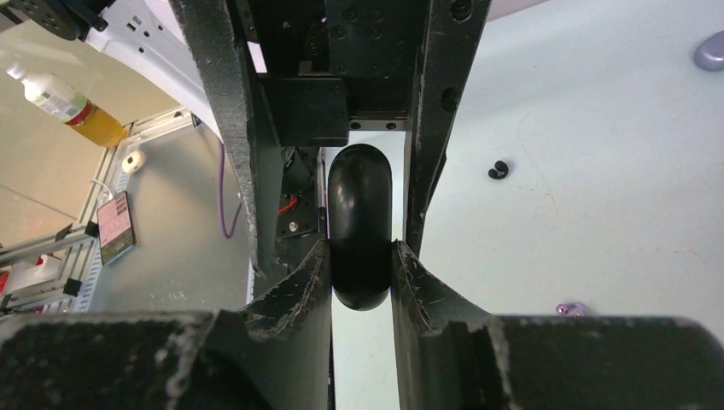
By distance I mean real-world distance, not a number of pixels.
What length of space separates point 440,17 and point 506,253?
37.3 cm

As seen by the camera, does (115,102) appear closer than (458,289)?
No

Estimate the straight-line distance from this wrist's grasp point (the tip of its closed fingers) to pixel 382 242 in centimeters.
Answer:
1.7

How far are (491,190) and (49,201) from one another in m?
1.02

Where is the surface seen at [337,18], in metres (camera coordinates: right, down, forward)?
(-0.011, -0.075, 0.147)

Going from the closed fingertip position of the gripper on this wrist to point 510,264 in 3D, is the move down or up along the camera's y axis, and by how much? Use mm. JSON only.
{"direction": "down", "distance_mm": 53}

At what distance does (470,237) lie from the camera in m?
0.47

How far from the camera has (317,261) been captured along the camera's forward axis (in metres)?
0.12

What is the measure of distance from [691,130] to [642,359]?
566mm

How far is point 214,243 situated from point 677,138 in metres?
0.68

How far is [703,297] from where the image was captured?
0.36 metres

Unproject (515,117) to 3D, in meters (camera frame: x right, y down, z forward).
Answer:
(0.221, -0.131, 0.539)

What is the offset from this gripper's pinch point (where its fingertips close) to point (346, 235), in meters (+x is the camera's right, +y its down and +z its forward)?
(-0.006, -0.007, -0.018)

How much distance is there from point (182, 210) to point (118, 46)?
1.202ft

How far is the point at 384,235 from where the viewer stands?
0.440ft

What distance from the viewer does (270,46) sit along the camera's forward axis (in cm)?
16.8

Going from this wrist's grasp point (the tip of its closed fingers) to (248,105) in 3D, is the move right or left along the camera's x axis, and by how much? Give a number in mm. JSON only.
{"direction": "left", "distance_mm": 46}

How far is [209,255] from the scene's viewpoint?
60.9cm

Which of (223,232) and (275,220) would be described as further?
(223,232)

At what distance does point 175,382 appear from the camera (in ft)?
0.10

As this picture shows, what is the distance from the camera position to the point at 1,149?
1.13m

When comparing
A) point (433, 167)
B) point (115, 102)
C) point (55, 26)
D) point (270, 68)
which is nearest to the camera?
point (433, 167)

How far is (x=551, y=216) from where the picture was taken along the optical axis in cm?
45.2

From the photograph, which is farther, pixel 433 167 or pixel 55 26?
pixel 55 26

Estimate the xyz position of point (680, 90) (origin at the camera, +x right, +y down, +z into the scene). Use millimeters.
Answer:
(410, -151, 473)

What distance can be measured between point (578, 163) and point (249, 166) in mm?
456

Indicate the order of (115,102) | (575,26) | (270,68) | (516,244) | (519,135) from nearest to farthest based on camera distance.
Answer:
(270,68) < (516,244) < (519,135) < (575,26) < (115,102)
